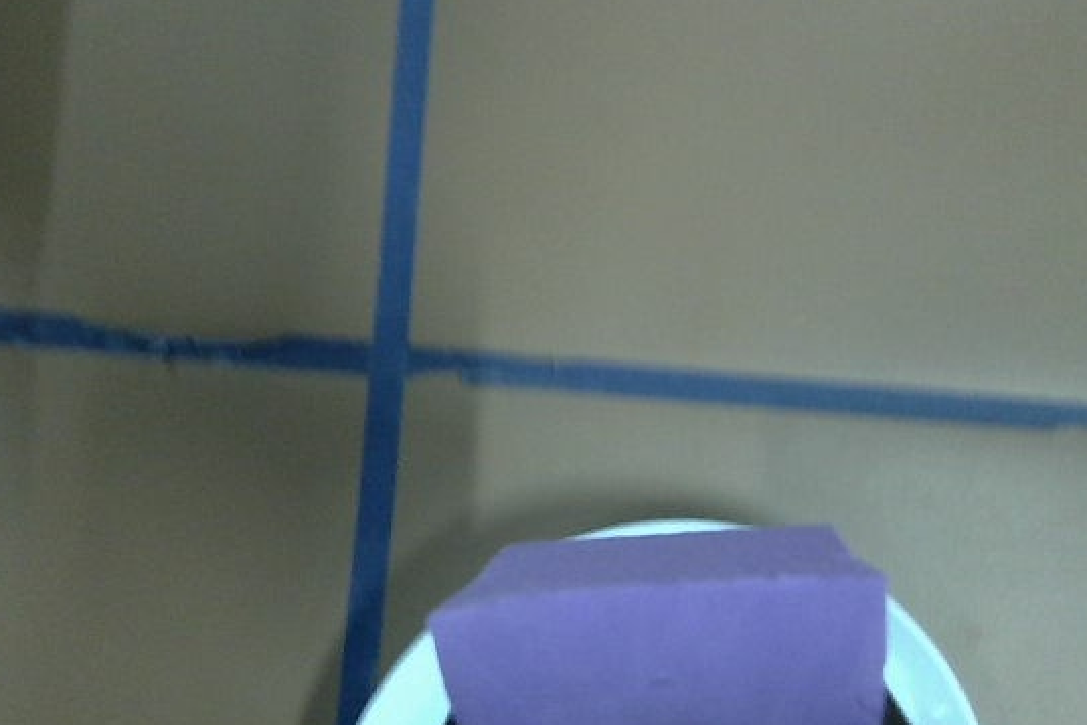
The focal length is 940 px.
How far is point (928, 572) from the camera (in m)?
0.295
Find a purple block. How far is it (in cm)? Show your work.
Position in the image: (656, 689)
Endpoints: (448, 686), (883, 686)
Span in the image = 883 - 448 = 435 px
True span ≈ 5.9 cm
Depth = focal length × true span / span in the image = 940 × 5.9 / 435 = 12.7 cm
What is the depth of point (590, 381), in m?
0.282
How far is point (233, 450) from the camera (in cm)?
26.7
